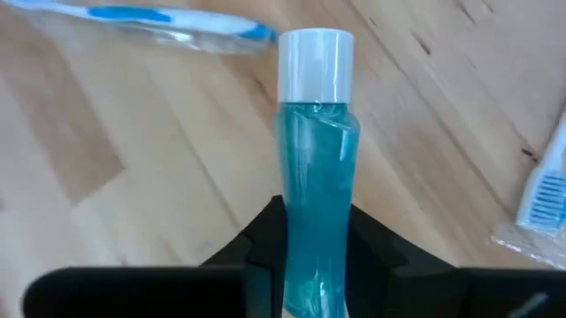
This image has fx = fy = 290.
Q: Check whether the width of the white cap is under 50 millimeters. True or false?
A: True
Q: Report the depth value at the white cap. [mm] No need to be exact.
A: 74
